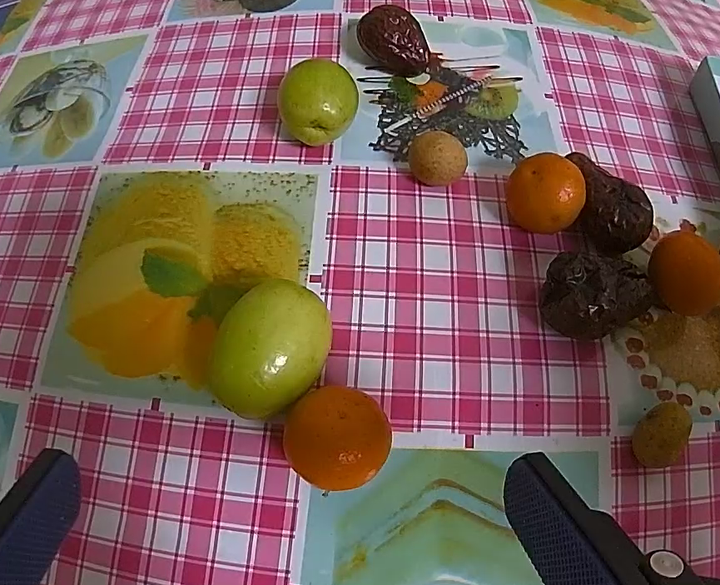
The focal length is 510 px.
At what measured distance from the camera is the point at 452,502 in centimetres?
17.4

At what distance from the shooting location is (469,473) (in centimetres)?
17.9

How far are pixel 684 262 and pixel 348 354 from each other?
0.492ft

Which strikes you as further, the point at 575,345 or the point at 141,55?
the point at 141,55

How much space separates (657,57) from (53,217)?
38.6cm

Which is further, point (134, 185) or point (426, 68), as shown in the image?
point (426, 68)

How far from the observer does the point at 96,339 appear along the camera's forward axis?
0.652 ft

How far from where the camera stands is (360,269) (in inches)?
8.48

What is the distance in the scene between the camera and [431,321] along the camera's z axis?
205 mm

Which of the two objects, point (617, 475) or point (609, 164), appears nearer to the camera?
point (617, 475)

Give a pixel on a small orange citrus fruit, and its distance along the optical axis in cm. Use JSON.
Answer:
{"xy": [336, 438], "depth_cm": 15.7}

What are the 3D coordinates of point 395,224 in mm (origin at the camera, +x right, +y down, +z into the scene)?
(16, -30, 226)

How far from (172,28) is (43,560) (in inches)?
12.65

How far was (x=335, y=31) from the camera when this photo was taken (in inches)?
11.16

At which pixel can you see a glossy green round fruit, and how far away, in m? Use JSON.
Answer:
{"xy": [270, 348], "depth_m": 0.164}

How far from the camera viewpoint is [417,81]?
0.267 m

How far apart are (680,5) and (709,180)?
21.7 centimetres

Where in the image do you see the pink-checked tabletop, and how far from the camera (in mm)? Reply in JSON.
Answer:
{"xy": [164, 517], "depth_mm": 168}

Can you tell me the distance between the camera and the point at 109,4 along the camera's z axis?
30.9 centimetres

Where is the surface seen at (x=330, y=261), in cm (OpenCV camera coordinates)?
(-1.3, -1.3, 21.7)
